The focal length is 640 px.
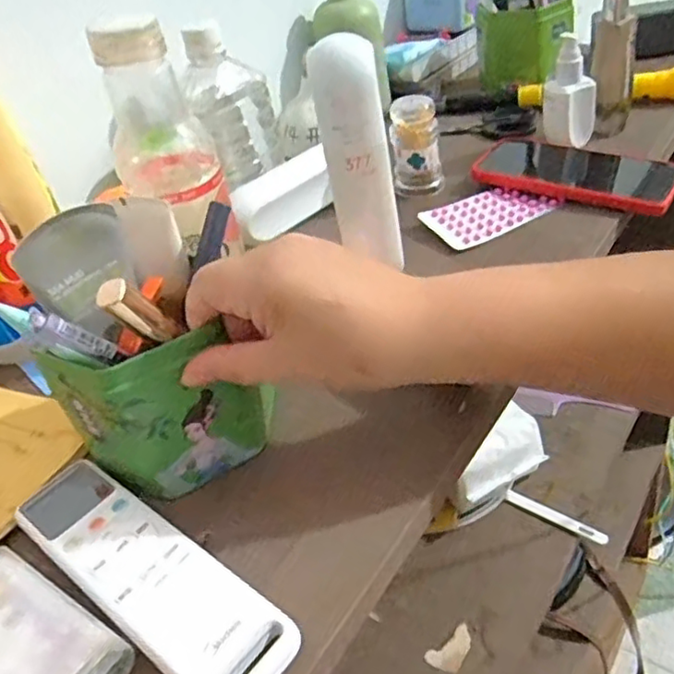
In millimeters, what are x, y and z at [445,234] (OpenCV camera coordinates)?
(87, -81, 502)

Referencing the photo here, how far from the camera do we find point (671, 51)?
729mm

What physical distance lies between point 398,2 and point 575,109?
39.3 cm

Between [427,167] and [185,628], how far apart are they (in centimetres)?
41.7

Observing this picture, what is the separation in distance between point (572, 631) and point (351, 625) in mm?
781

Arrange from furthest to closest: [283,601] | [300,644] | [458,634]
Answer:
1. [458,634]
2. [283,601]
3. [300,644]

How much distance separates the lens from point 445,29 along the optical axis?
817 mm

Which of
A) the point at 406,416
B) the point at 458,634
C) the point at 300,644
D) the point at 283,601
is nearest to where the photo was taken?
the point at 300,644

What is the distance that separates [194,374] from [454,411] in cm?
14.4

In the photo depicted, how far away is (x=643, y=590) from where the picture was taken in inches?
53.83

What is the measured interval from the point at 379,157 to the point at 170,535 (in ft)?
0.84

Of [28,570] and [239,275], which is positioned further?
[28,570]

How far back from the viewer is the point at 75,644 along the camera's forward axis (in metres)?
0.27

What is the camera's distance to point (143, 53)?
0.37m

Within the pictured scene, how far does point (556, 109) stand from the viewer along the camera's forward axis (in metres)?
0.56

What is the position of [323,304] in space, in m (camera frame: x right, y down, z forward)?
(-0.005, -0.014, 0.273)

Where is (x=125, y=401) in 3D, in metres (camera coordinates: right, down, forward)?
(-0.097, 0.030, 0.305)

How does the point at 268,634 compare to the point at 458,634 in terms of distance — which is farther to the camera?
the point at 458,634

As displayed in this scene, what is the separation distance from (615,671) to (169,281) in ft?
4.50

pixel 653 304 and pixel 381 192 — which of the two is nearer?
pixel 653 304

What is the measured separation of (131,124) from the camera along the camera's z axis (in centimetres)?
40.0

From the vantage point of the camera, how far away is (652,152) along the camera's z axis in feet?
2.07

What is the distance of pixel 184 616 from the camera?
0.28 meters
